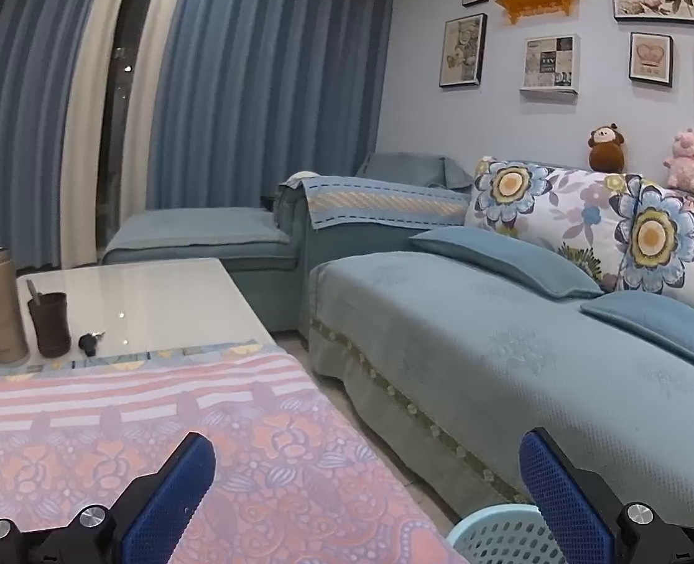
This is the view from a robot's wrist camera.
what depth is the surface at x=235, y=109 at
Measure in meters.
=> Somewhere near 2.11m.
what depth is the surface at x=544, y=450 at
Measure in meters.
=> Somewhere near 0.09m.
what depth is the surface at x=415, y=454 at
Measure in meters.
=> Somewhere near 0.80m.
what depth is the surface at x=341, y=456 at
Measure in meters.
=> Somewhere near 0.36m.
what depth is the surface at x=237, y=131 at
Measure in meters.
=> Somewhere near 2.18m.
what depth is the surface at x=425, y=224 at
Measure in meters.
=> Somewhere near 1.39m.
